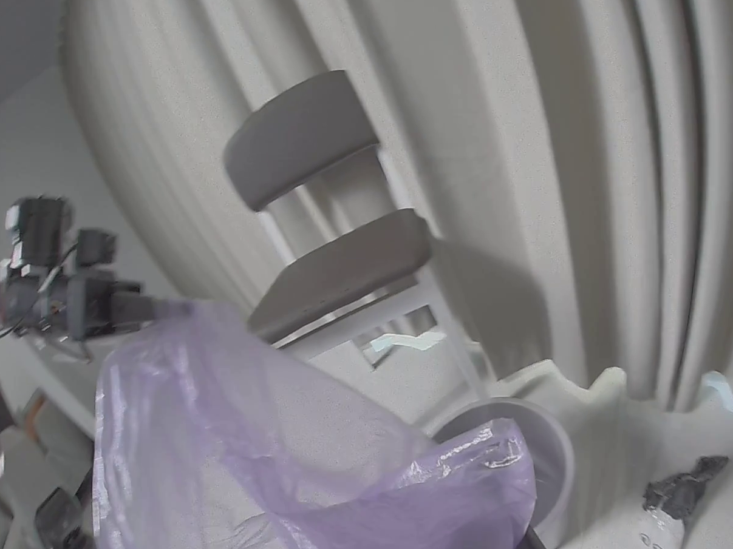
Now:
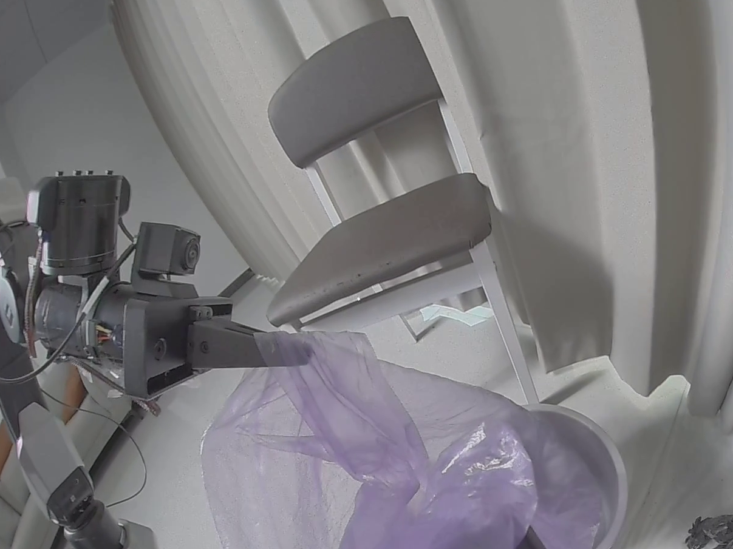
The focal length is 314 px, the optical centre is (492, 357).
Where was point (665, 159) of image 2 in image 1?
[569, 183]
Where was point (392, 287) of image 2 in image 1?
[344, 315]
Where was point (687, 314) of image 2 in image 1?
[610, 310]
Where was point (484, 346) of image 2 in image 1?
[437, 366]
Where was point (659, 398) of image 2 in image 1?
[601, 390]
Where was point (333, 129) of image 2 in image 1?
[282, 175]
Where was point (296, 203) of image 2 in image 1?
[249, 249]
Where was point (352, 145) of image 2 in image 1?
[301, 190]
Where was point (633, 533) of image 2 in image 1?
[596, 509]
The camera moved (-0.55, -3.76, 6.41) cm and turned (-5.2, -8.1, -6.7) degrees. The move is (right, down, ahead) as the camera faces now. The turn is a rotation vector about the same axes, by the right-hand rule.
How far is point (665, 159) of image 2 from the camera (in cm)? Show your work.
Same point in image 1: (569, 183)
Lens distortion: too large to triangulate
Estimated depth ≈ 29.3 cm
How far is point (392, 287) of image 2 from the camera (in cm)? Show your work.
Same point in image 1: (344, 315)
Lens distortion: too large to triangulate
Estimated depth ≈ 42.7 cm
